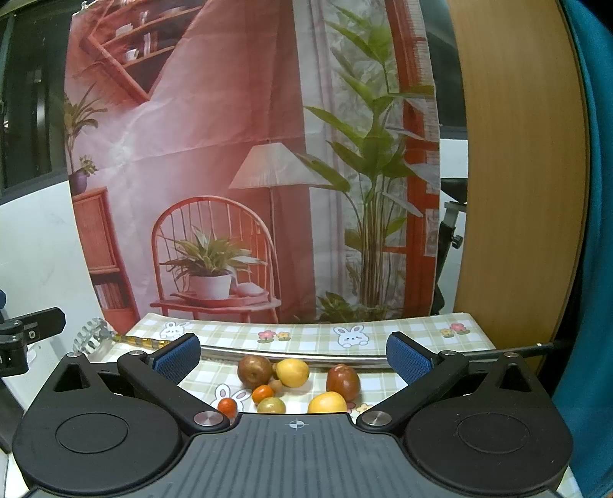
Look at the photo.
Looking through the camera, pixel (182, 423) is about 58 mm away.
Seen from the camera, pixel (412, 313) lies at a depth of 1048 mm.
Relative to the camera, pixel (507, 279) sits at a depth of 614 mm.
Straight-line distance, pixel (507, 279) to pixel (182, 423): 811 mm.
